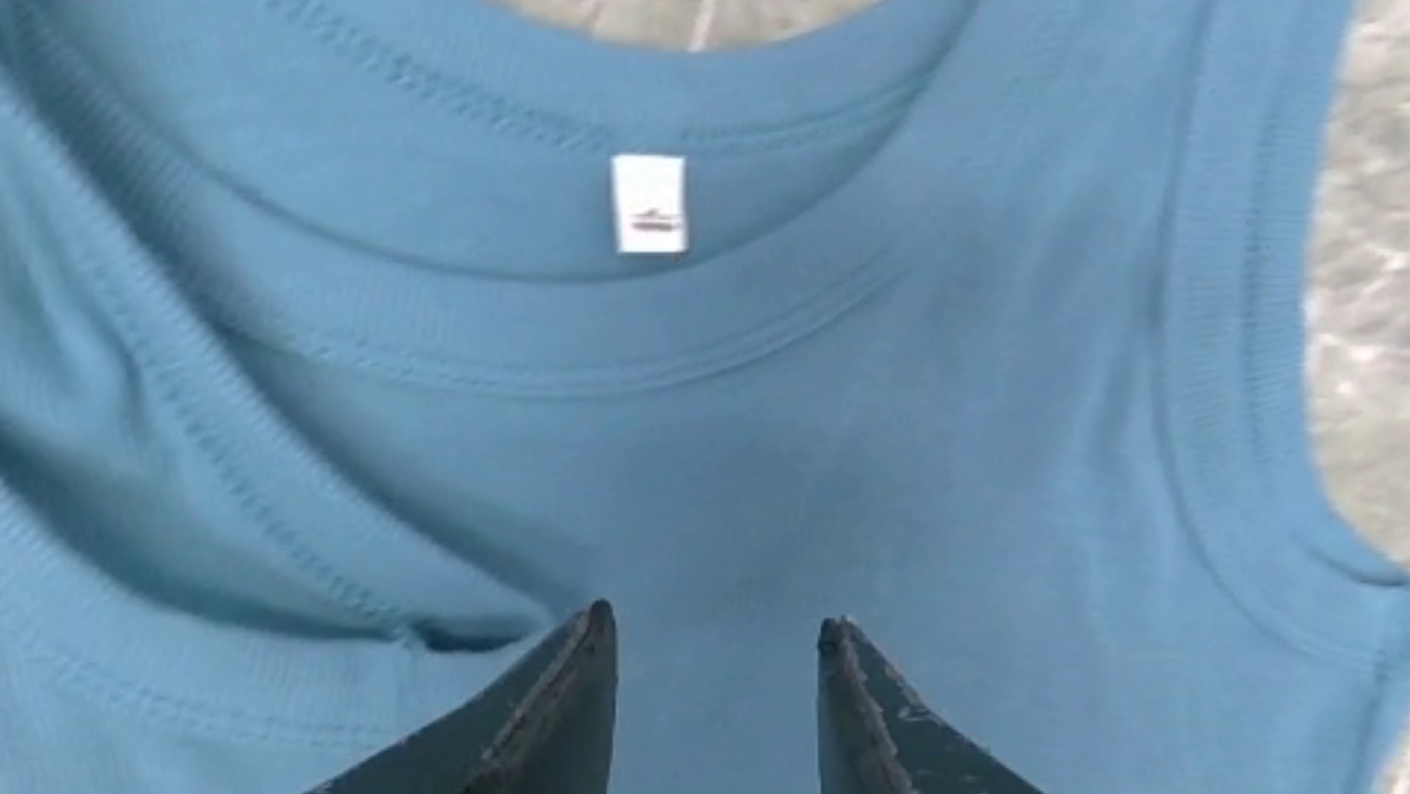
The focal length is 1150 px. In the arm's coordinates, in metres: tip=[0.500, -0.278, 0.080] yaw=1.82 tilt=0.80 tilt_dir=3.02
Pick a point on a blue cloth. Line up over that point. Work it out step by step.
Blue cloth: at (291, 397)
Spot straight below the gripper: (612, 557)
Error right in the image ≈ -0.053 m
Error up in the image ≈ 0.029 m
Image right, in the arm's axes = (cos(yaw), sin(yaw)) = (cos(1.82), sin(1.82)) = (-0.247, 0.969)
Image up, in the arm's axes = (-sin(yaw), cos(yaw)) = (-0.969, -0.247)
Move = error right * image right + error up * image up = -0.053 * (-0.247, 0.969) + 0.029 * (-0.969, -0.247) = (-0.015, -0.059) m
New position = tip + move = (0.500, -0.278) + (-0.015, -0.059) = (0.485, -0.337) m
Distance to move = sqrt((-0.015)^2 + (-0.059)^2) = 0.061 m
Lined up to begin with (within 0.02 m)? 0.061 >= 0.02, so no
